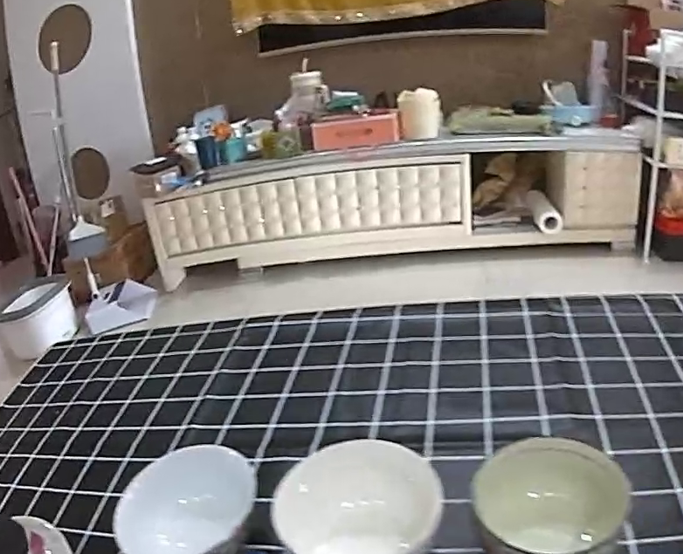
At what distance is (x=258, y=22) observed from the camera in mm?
1826

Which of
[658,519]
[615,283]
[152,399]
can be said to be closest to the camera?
[658,519]

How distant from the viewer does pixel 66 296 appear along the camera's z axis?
1.807m

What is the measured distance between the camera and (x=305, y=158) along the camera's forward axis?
1738 mm

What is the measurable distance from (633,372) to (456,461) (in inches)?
8.57

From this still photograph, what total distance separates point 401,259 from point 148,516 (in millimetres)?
1581

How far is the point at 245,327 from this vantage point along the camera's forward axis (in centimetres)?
68.7

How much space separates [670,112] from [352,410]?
153.6cm

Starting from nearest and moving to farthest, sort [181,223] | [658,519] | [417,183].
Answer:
1. [658,519]
2. [417,183]
3. [181,223]

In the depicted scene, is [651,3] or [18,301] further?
[18,301]

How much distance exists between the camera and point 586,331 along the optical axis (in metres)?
0.551

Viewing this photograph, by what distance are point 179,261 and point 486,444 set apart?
5.711 ft

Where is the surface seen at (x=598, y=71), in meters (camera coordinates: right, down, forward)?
(0.891, -0.830, 1.750)

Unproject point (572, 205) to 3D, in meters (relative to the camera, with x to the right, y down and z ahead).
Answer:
(0.768, -0.272, 1.705)

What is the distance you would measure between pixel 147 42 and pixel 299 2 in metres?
0.675

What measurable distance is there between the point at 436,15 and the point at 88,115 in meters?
1.476

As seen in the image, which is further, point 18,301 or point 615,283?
point 18,301

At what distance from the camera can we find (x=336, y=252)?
6.170 ft

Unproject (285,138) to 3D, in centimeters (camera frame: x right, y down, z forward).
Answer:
(-19.7, -45.7, 171.5)

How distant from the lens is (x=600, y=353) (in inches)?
20.04

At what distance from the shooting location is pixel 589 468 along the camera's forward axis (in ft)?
1.050

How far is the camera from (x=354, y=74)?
1.935m
